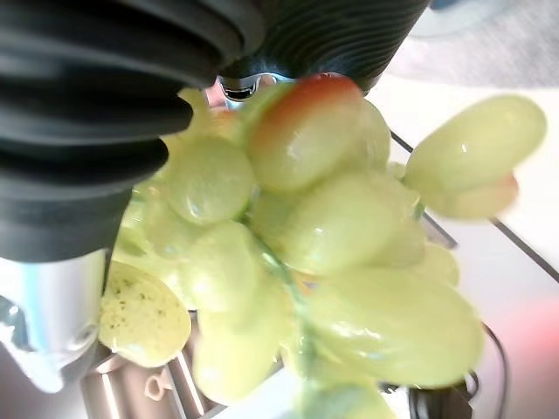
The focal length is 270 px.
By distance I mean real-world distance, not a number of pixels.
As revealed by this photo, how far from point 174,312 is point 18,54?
2.37 inches

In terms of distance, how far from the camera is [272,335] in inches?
2.63

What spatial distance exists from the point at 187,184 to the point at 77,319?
3.6cm

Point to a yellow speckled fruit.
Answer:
[144, 315]

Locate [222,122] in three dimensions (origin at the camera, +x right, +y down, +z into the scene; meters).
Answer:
(-0.011, -0.025, 0.067)

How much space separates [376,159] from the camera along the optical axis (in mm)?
67

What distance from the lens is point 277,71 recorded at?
77mm

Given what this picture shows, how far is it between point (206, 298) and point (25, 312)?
1.44 inches

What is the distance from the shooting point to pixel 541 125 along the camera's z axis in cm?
7.2

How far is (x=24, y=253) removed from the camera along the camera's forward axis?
0.143ft

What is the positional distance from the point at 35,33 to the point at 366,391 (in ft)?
0.286

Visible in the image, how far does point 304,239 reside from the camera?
0.211 ft

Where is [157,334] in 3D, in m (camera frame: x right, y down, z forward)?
(-0.027, 0.027, 0.068)

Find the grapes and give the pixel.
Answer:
(332, 219)

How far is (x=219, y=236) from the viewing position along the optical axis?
69mm

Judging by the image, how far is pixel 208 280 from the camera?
70 mm
